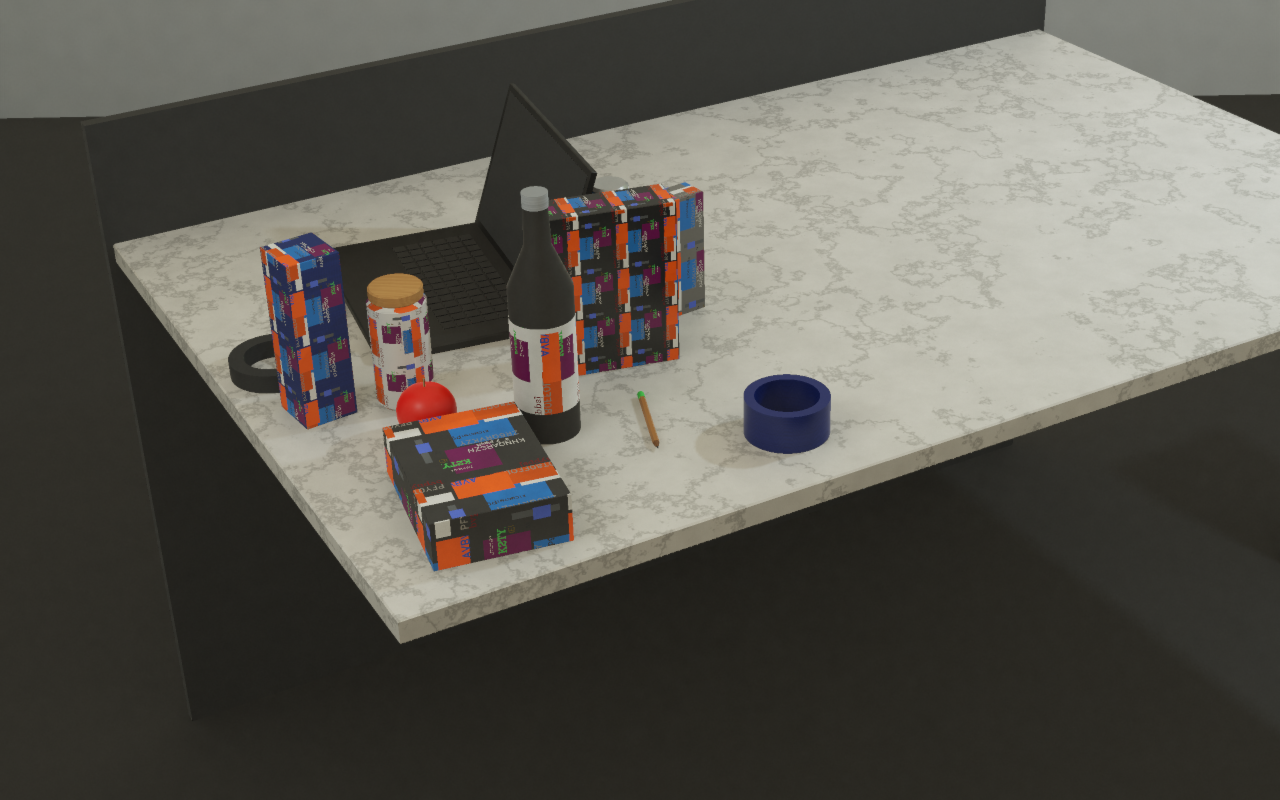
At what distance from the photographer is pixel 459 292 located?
2584 mm

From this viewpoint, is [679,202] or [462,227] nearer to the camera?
[679,202]

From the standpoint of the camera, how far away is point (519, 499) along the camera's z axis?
205.3 cm

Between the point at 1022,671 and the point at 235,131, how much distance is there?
1.539 meters

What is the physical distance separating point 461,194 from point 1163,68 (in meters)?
3.123

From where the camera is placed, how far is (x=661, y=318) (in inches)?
94.44

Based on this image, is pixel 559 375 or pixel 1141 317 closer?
pixel 559 375

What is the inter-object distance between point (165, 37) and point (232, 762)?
9.557ft

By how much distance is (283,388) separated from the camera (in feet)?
7.655

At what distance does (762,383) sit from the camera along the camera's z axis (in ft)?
7.469

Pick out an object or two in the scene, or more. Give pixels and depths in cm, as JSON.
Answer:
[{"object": "box", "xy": [309, 329], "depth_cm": 225.5}]

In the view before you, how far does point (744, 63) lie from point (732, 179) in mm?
340

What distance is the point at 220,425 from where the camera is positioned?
2.989 m

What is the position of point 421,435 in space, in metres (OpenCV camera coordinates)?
(-0.242, 0.039, 2.173)

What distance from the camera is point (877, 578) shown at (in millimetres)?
3493

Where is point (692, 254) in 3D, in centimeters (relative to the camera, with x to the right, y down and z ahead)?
(6.7, -18.6, 250.5)

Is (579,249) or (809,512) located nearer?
(579,249)

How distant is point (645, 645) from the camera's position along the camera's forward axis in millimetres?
3342
